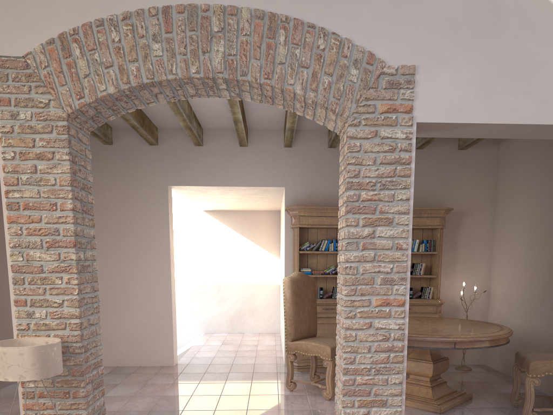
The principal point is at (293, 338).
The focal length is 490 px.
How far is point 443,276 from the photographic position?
6.27 m

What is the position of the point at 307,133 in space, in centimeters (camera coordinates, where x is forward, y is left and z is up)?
(593, -17, 248)

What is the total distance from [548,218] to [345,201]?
2861mm

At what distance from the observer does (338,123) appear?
330 cm

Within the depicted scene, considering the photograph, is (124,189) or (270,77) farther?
(124,189)

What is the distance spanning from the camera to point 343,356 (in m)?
3.40

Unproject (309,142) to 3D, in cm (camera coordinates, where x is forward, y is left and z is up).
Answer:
(594, -20, 237)

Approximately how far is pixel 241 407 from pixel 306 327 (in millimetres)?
1146

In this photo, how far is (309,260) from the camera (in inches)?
241

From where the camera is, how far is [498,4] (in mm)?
3088

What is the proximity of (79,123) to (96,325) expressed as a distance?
138cm

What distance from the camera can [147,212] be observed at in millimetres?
5988

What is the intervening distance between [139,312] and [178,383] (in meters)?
1.31

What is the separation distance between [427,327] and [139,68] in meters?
3.09

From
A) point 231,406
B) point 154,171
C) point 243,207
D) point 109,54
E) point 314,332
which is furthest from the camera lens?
point 243,207

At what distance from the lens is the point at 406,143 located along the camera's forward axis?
3.18 meters

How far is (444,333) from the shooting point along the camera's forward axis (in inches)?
165

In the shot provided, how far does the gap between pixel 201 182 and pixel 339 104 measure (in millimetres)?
3187

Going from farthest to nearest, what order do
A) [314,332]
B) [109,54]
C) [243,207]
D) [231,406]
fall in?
[243,207] → [314,332] → [231,406] → [109,54]

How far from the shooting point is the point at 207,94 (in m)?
3.38

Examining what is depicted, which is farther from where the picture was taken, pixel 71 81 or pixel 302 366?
pixel 302 366

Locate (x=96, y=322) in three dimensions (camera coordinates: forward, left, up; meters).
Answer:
(3.58, 1.43, 0.12)
